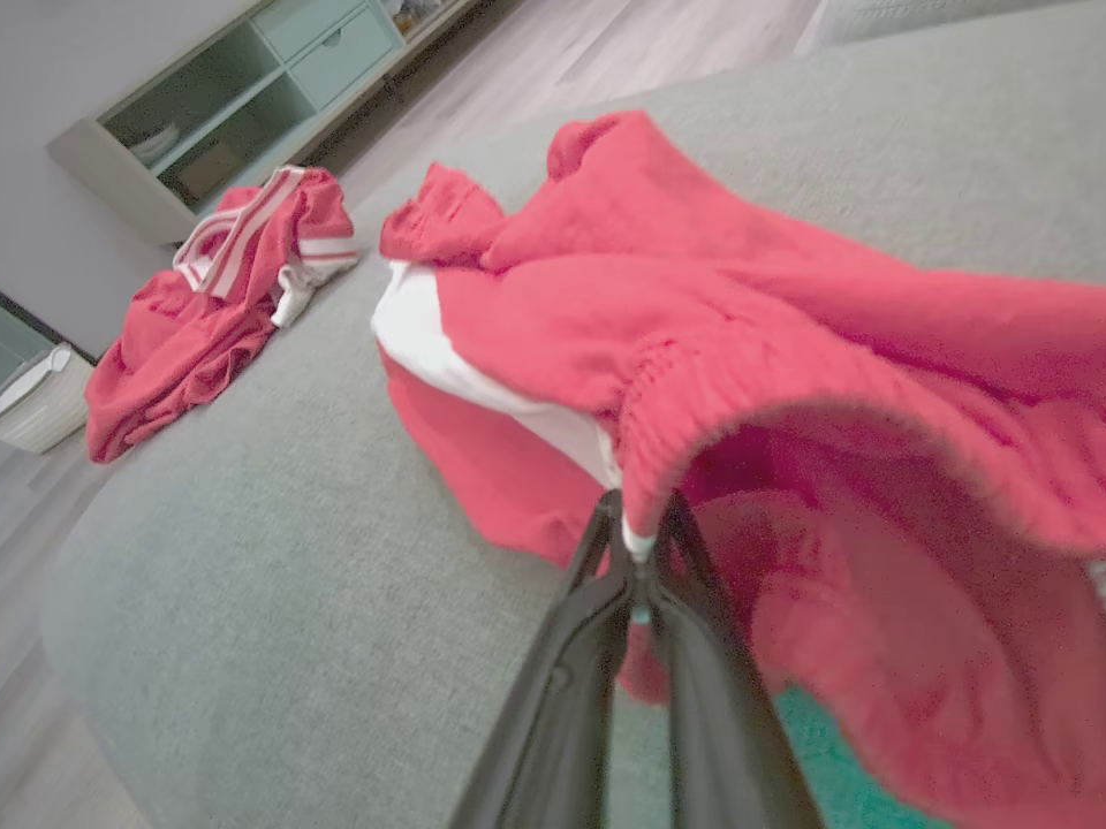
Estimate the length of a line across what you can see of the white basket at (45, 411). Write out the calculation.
True span ≈ 19.9 cm
Endpoints: (19, 377), (66, 438)
Span in pixels = √((66 − 19)² + (438 − 377)²) = 77 px
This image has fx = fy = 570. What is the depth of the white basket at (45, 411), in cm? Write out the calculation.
Distance = focal length × true span ÷ span in pixels = 570 × 19.9 ÷ 77 = 147.3 cm
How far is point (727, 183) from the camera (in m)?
0.24
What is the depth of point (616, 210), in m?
0.17
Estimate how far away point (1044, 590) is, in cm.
10.6
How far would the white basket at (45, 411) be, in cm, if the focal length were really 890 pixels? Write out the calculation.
Distance = focal length × true span ÷ span in pixels = 890 × 19.9 ÷ 77 = 230.0 cm
